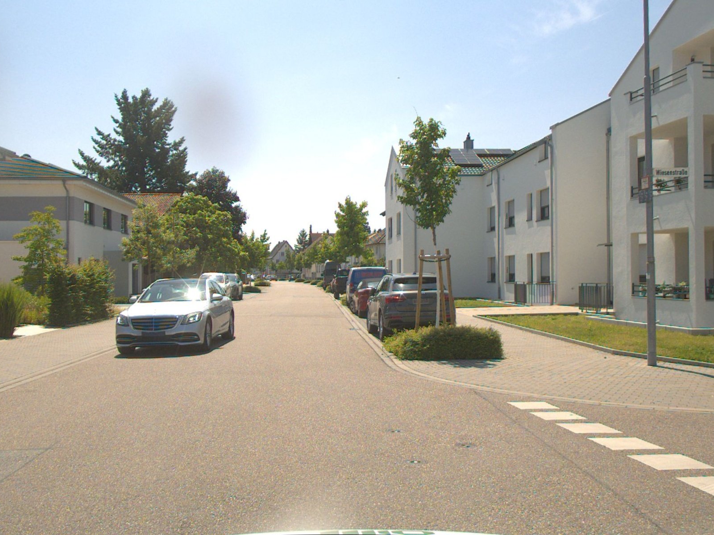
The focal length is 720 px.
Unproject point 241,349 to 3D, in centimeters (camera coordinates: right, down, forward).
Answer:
(-251, 170, 1552)

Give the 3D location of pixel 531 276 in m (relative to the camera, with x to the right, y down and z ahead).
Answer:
(8.73, 0.41, 36.28)

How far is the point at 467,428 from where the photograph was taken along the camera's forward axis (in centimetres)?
721

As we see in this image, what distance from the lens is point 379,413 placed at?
7.90 m

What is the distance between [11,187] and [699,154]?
31.9 meters

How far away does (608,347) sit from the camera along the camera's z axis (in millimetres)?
14023

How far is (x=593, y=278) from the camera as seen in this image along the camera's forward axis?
3224cm

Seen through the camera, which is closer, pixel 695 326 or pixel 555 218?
pixel 695 326

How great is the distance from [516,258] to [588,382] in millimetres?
28125

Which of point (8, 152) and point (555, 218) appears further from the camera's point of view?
point (555, 218)

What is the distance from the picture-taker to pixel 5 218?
3741 cm

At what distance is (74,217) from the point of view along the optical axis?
3776 centimetres

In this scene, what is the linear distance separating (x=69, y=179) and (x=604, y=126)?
2644 cm

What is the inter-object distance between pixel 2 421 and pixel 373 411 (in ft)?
13.6

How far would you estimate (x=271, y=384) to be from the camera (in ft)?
33.7

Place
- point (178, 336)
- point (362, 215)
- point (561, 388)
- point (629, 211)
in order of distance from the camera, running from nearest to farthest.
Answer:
point (561, 388), point (178, 336), point (629, 211), point (362, 215)

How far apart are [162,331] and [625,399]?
9158 mm

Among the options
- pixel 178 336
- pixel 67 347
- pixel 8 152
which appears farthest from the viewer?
pixel 8 152

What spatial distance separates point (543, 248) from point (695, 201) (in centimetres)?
1456

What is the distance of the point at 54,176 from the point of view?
3795 cm

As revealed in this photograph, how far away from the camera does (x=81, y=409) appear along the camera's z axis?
853cm

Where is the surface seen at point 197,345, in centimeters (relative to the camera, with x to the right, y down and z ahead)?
(-337, 157, 1510)
